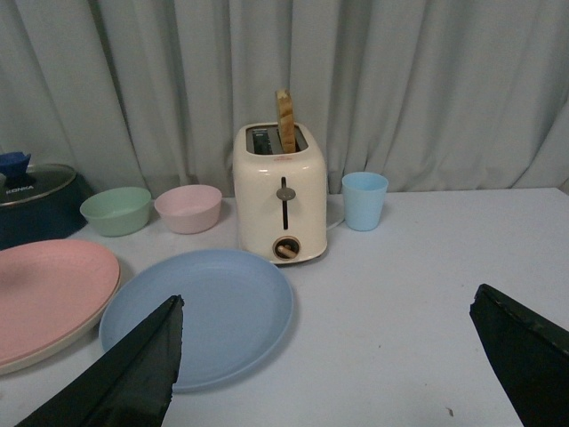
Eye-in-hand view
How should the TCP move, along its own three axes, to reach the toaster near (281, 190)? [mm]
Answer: Go 14 mm to the left, 126 mm down and 331 mm forward.
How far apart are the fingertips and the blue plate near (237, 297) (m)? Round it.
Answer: The blue plate near (237, 297) is 0.39 m away.
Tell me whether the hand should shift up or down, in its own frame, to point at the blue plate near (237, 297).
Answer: It's down.
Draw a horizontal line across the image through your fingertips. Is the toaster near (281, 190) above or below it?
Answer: In the image, the toaster near (281, 190) is above the fingertips.
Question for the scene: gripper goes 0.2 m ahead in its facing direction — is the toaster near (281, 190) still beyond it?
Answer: Yes
